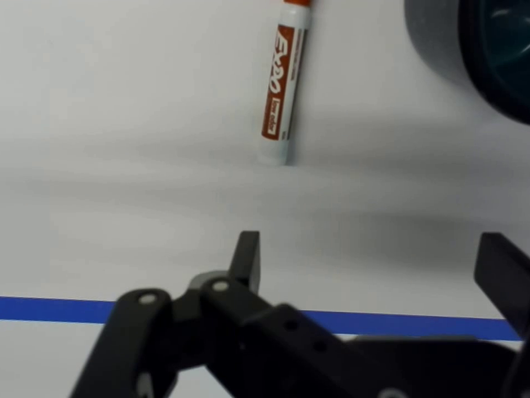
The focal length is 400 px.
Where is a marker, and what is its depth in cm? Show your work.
Pixel: (284, 83)
Edge pixels: (268, 78), (297, 82)
Span in pixels = sqrt((297 - 268)^2 + (82 - 78)^2) = 29 px
True span ≈ 1.7 cm
Depth = focal length * true span / span in pixels = 400 * 1.7 / 29 = 23.4 cm
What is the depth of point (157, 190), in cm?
27.5
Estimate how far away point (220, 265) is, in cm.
30.5
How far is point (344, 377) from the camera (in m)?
0.074
